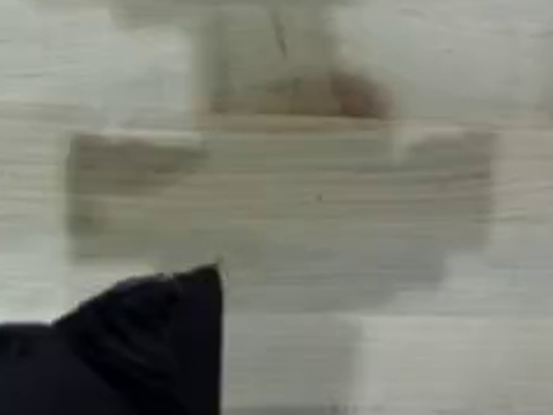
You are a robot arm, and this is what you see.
Operator: What's the depth of point (40, 185) in this frame? Measure in centimetres. No need to be exact. Number only.
Robot: 37
Operator: How far is point (285, 24) from me, looking through this camera? Measure in centimetres. No need to be exact. Number only.
Robot: 37
Operator: In this picture, how far from the camera is point (479, 164)? Measure in centimetres. No need to be exact. Number only.
Robot: 40
